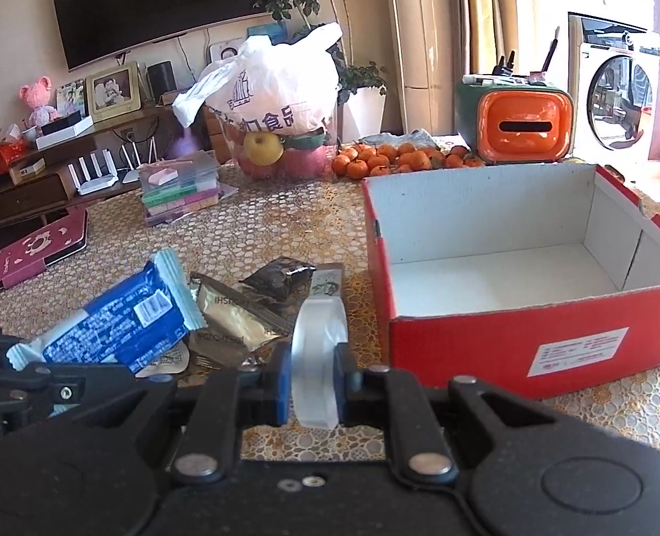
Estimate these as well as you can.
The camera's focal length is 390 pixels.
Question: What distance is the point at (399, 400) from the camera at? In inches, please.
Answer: It's about 3.2in away.

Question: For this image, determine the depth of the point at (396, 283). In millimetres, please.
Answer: It's roughly 415mm from the lens.

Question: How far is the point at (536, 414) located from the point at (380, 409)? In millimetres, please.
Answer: The distance is about 38mm.

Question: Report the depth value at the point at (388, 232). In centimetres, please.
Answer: Close to 42.0cm.

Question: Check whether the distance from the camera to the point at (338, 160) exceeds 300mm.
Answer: yep

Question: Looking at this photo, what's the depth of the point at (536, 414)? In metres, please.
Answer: Looks like 0.069m.

